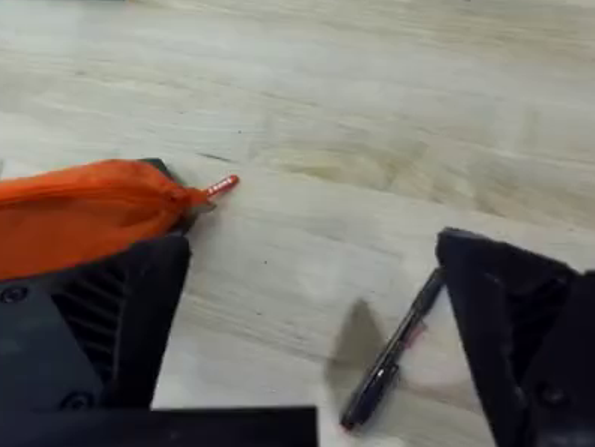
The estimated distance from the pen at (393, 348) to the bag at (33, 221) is twenty-eight centimetres.
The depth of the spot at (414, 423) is thirty-seven centimetres.
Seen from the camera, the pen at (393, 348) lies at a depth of thirty-eight centimetres.
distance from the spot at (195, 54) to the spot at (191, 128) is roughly seven centimetres
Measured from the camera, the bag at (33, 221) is forty-one centimetres away.
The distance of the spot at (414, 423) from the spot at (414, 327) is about six centimetres.
